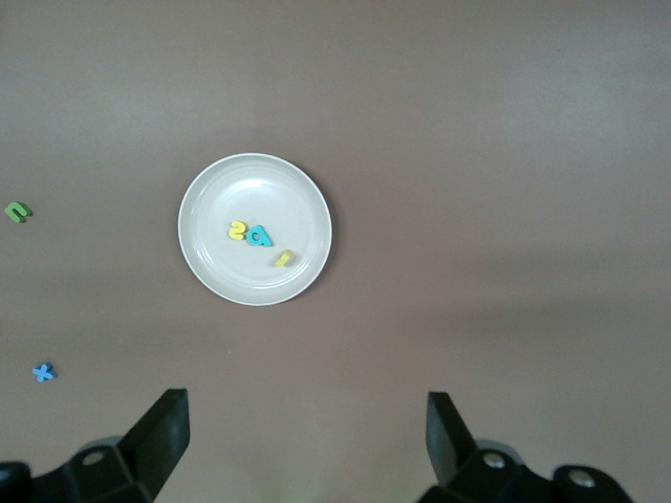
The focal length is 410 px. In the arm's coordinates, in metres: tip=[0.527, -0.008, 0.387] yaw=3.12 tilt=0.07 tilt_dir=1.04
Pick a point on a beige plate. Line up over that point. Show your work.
Beige plate: at (225, 189)
Where the gripper would land: (337, 245)
Error right in the picture ≈ -0.145 m
Error up in the picture ≈ 0.078 m
Picture right, in the arm's axes = (cos(yaw), sin(yaw)) = (cos(3.12), sin(3.12)) = (-1.000, 0.022)
Picture up, in the arm's axes = (-sin(yaw), cos(yaw)) = (-0.022, -1.000)
Move = error right · picture right + error up · picture up = -0.145 · (-1.000, 0.022) + 0.078 · (-0.022, -1.000) = (0.143, -0.081) m
New position = tip + move = (0.527, -0.008) + (0.143, -0.081) = (0.670, -0.089) m
Length of the move = √(0.143² + (-0.081)²) = 0.164 m
Already lined up (within 0.02 m)? 0.164 ≥ 0.02, so no
